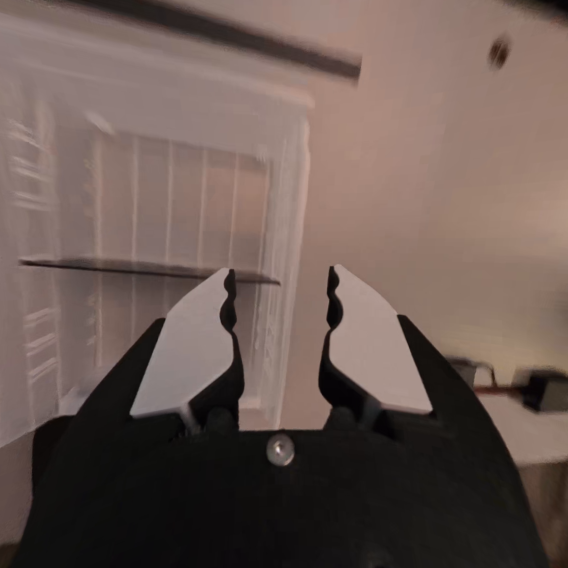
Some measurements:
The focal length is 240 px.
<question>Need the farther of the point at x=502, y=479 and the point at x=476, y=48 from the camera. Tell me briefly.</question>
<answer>Looks like the point at x=476, y=48.</answer>
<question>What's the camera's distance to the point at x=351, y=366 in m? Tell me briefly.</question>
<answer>Looks like 0.07 m.</answer>
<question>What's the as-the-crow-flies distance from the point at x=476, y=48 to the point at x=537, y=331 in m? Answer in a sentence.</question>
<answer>The distance is about 0.48 m.</answer>
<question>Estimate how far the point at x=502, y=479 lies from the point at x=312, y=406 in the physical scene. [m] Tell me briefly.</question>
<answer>Approximately 0.33 m.</answer>
